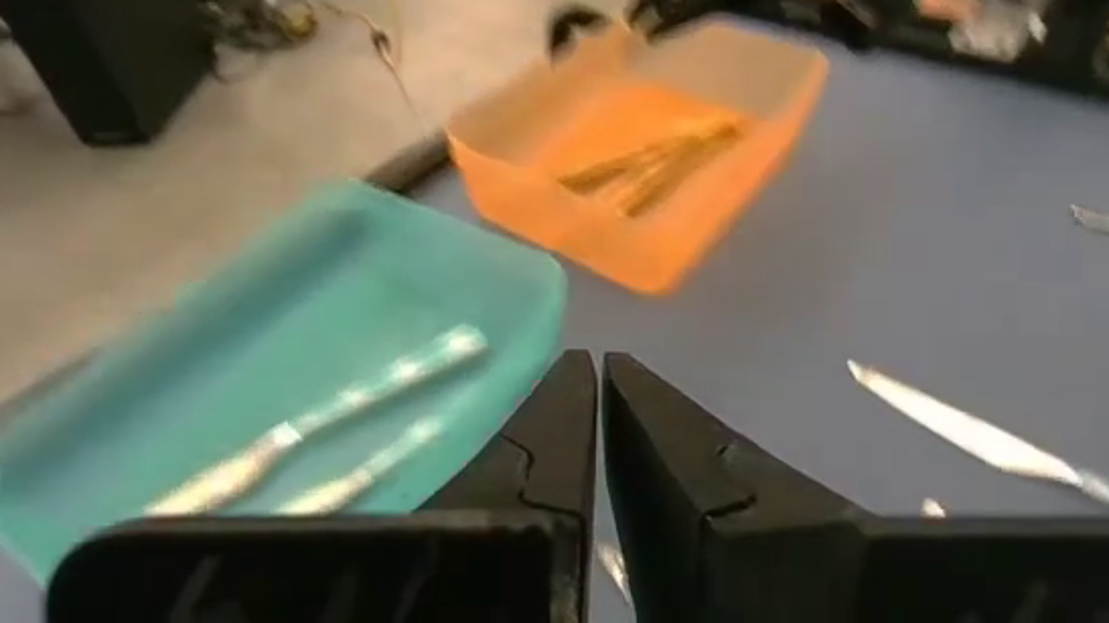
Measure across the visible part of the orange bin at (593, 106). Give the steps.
Physical span ~ 20.5 cm
Opposite edges: (520, 73), (760, 187)
Apparent span = sqrt((760 - 520)**2 + (187 - 73)**2) = 266 px
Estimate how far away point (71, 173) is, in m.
2.10
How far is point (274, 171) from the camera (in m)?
2.05
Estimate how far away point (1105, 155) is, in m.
0.50
